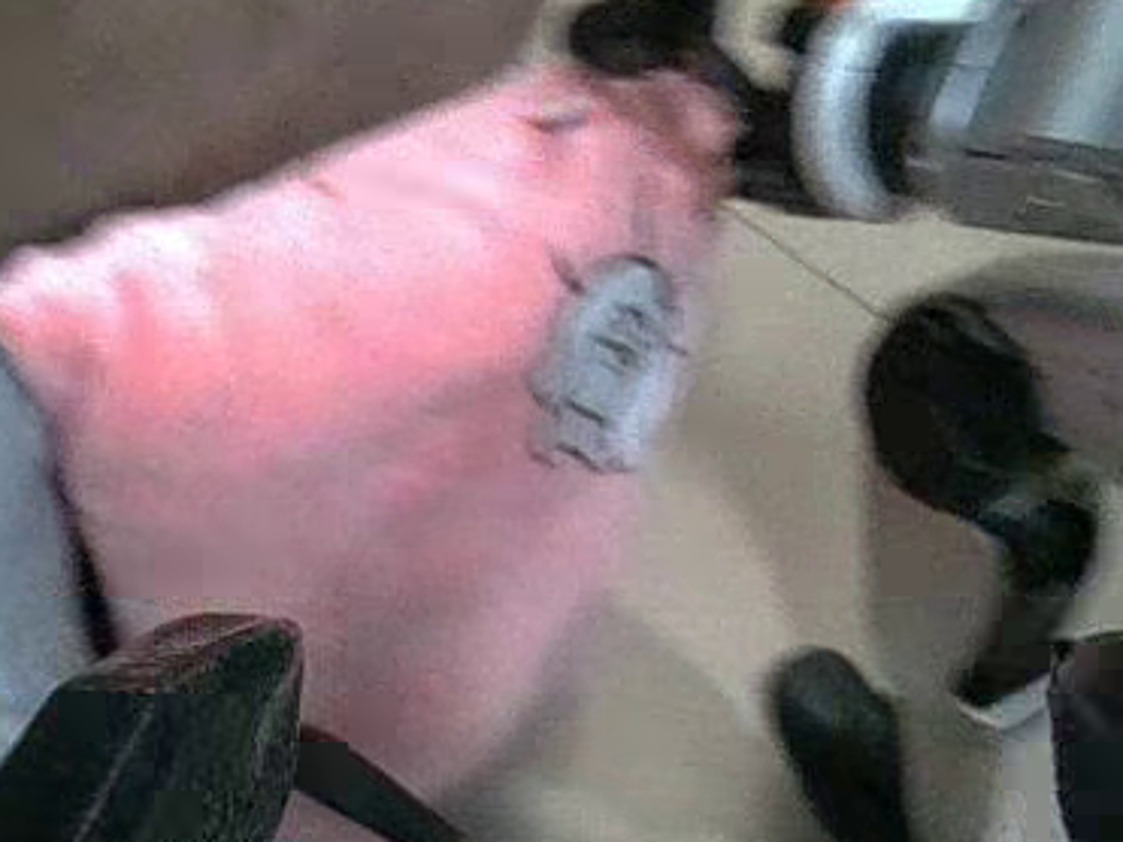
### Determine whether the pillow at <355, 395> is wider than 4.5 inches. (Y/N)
Y.

